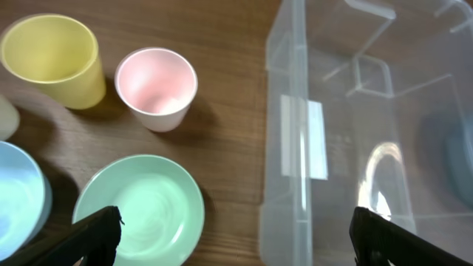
When the pink cup at pixel (155,76) is pulled away from the yellow cup at pixel (49,56), which side of the pink cup at pixel (155,76) goes last, left or right?
left
If the photo were mistakenly rotated 180 degrees and then flipped top-to-bottom, which side of centre would the light blue bowl at pixel (25,188) be on, left or right?
right
To check whether a tray fits between them, you run a ruler from the yellow cup at pixel (49,56) toward the pink cup at pixel (155,76). Which way in the picture does it point, left or right?
right
To hold on to the light blue bowl at pixel (25,188) for as long as possible while panning, which way should the camera go, right or left?
left
